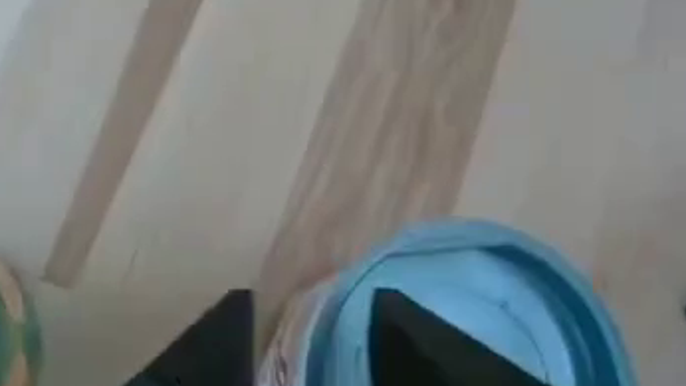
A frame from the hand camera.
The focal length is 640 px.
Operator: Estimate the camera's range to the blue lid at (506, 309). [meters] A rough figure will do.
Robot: 0.12 m.
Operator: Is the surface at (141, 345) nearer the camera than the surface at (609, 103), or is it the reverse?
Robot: The surface at (141, 345).
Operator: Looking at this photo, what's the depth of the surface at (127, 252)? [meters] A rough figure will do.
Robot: 0.15 m.
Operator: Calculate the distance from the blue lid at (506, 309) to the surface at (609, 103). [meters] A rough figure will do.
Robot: 0.11 m.
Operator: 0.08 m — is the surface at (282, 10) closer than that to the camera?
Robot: No.
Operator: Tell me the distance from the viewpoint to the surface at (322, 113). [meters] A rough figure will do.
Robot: 0.18 m.
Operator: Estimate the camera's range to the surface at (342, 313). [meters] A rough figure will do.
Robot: 0.11 m.
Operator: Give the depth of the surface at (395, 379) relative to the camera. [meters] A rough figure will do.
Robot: 0.09 m.
